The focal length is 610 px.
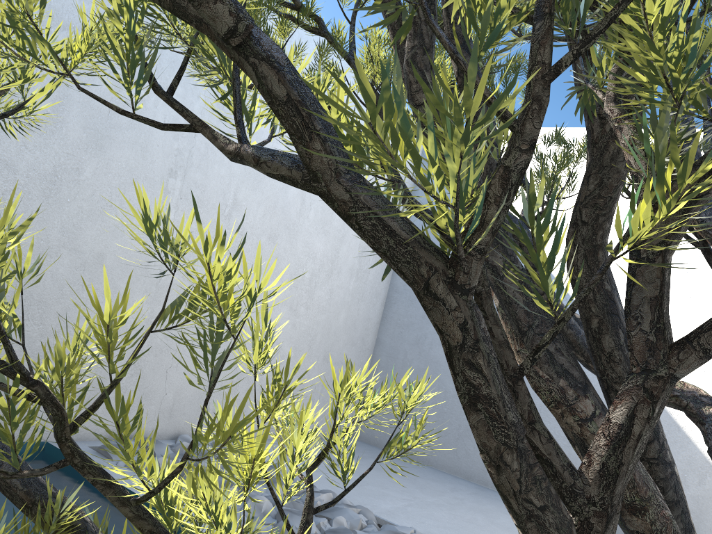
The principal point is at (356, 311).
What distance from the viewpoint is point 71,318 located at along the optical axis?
3.01m

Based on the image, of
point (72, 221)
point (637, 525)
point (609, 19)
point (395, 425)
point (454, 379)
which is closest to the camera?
point (609, 19)

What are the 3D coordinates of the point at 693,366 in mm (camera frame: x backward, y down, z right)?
(-226, 20, 124)

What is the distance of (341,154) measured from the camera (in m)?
0.22

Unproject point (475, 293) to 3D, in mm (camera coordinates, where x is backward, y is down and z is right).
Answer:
(-234, -7, 45)

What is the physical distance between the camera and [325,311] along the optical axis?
182 inches

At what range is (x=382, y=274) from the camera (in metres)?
5.15

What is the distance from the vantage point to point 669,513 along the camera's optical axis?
0.50 m

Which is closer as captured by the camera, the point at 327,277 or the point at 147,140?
the point at 147,140

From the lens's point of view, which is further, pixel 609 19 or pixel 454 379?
pixel 454 379

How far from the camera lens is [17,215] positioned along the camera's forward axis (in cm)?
271

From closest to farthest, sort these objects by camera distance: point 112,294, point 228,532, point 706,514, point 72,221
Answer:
point 228,532 → point 72,221 → point 112,294 → point 706,514

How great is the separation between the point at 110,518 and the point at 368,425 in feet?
9.73

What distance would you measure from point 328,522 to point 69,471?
47.6 inches

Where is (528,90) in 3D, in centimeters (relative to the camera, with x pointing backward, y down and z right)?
(-20, -7, 6)

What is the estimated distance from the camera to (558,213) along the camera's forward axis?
15.0 ft

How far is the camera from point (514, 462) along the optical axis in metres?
0.22

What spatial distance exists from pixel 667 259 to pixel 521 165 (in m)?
0.08

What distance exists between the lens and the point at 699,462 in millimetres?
3814

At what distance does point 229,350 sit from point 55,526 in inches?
7.2

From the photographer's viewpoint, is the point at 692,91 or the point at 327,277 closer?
the point at 692,91

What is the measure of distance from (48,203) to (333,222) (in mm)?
2105

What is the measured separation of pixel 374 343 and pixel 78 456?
16.3 ft
